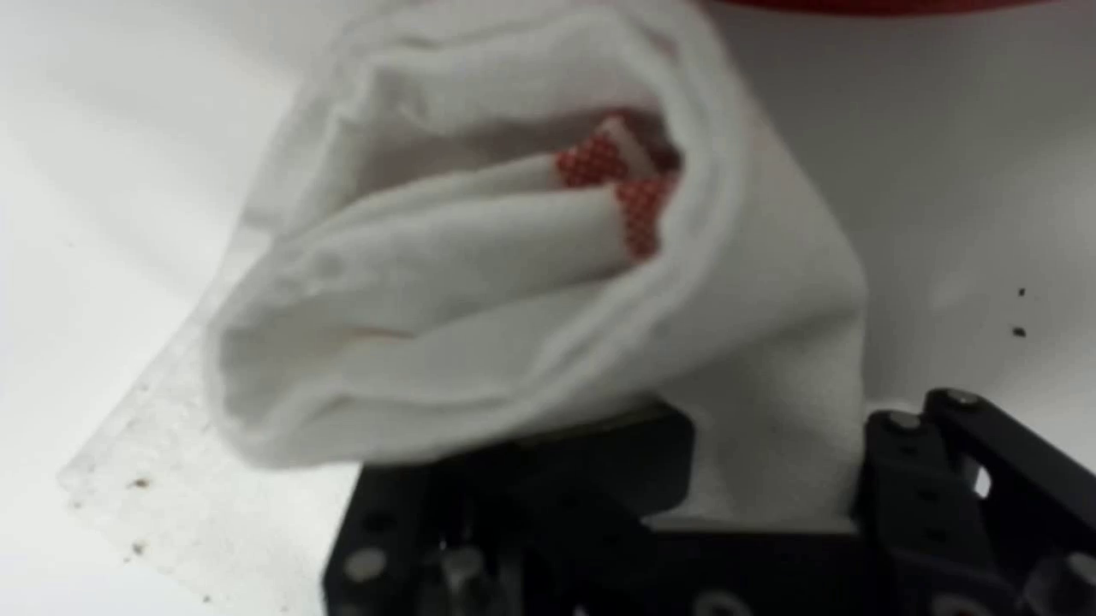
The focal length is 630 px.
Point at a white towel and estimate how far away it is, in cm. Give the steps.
Location: (503, 281)
Edges: (253, 209), (861, 275)
Span in pixels = sqrt((861 - 253)^2 + (275 - 209)^2) = 612 px
True span ≈ 13.5 cm
Depth = focal length * true span / span in pixels = 630 * 13.5 / 612 = 13.9 cm
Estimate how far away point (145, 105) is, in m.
0.138
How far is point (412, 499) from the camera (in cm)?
10.4
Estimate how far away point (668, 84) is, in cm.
12.2
